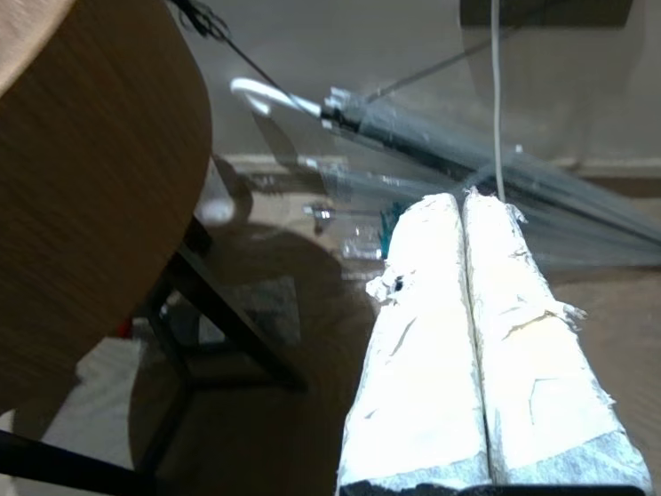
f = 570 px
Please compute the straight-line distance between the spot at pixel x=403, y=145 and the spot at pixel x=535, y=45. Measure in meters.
0.191m

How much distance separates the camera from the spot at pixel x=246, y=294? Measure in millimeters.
851mm

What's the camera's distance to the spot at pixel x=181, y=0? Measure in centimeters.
54.4cm

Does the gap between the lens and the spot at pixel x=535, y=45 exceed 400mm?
Yes

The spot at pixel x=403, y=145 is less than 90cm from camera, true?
Yes

